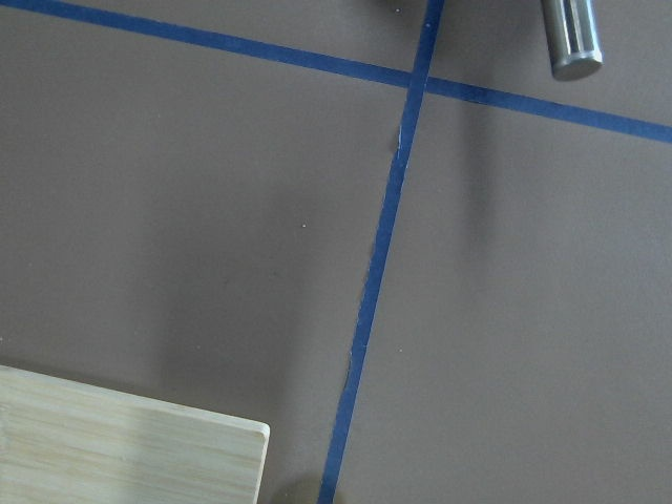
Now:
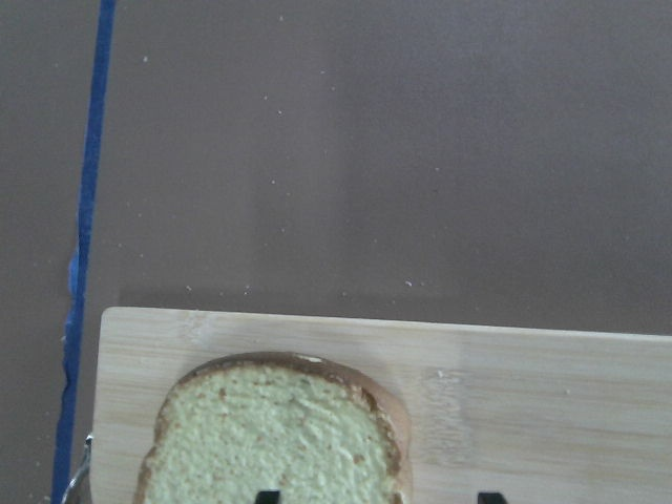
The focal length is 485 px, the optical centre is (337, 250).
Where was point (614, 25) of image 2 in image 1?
[154, 193]
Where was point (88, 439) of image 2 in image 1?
out of view
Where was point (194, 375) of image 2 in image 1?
out of view
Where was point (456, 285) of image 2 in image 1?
[28, 344]
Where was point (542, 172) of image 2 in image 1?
[93, 281]
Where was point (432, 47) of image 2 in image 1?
[38, 177]
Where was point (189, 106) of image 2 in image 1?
out of view
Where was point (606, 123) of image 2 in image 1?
[137, 257]
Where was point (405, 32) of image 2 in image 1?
[23, 161]
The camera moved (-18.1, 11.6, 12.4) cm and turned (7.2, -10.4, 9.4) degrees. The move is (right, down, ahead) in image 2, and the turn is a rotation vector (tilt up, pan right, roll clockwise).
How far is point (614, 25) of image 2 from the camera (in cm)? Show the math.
In image 1: (154, 193)
Lens distortion: small
Without the rotation = (154, 193) rotated by (-7.2, 10.4, -9.4) degrees = (248, 277)
Disparity in x = 248 - 614 = -366 px
Pixels from centre = 248 - 337 = -89 px
Depth = (focal length * move right - pixels from centre * move ahead) / disparity = (485 * (-18.1) - (-89) * 12.4) / (-366) = (-8778.5 - (-1103.6)) / (-366) = -7674.9 / (-366) = 21.0 cm
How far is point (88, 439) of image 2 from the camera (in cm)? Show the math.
In image 1: out of view, so can't triangulate
Depth ~ 23.6 cm
